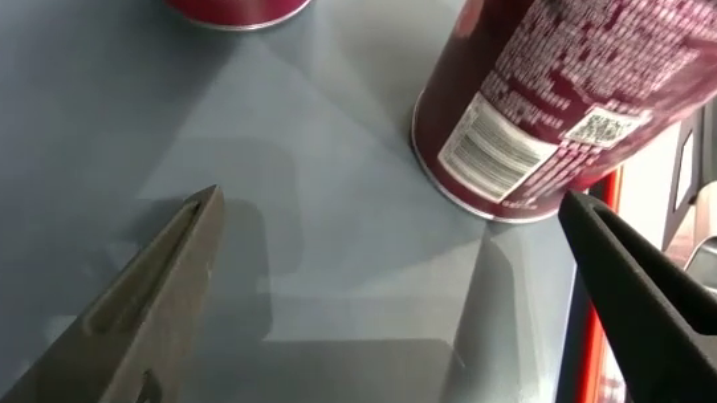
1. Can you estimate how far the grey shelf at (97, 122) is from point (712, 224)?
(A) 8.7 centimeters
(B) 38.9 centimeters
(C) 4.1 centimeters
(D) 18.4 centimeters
B
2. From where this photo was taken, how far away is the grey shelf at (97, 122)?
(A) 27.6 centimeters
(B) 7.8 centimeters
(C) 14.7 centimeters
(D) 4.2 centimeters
C
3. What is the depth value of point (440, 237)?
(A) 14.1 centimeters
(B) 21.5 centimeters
A
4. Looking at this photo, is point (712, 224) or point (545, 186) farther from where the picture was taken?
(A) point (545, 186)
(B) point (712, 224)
B
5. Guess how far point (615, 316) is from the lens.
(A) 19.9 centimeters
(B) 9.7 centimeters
B
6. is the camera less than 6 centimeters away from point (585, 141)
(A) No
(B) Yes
A
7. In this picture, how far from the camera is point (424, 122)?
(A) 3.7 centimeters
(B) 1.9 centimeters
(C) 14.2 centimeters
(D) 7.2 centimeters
C
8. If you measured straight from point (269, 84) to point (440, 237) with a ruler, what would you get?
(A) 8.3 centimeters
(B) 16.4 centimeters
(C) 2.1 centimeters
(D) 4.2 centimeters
A
